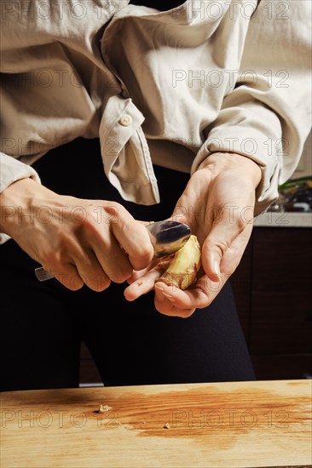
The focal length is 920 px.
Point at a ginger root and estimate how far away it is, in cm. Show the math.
Position in the image: (183, 265)
Opposite edges: (172, 285), (198, 241)
Size in the image = √((198 − 172)² + (285 − 241)²) = 51 px
True size ≈ 5.3 cm
Depth = focal length × true size ÷ size in the image = 920 × 5.3 ÷ 51 = 95.6 cm
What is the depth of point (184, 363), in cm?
104.8
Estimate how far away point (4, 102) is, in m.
1.047
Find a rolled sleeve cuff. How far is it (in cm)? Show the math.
Position in the image: (251, 151)
Opposite edges: (216, 133), (278, 193)
Size in the image = √((278 − 216)² + (193 − 133)²) = 86 px
True size ≈ 10.0 cm
Depth = focal length × true size ÷ size in the image = 920 × 10.0 ÷ 86 = 107.0 cm
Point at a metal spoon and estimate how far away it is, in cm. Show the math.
Position in the image: (159, 241)
Opposite edges: (37, 276), (190, 229)
Size in the image = √((190 − 37)² + (276 − 229)²) = 160 px
True size ≈ 16.1 cm
Depth = focal length × true size ÷ size in the image = 920 × 16.1 ÷ 160 = 92.6 cm
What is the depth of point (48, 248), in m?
0.913
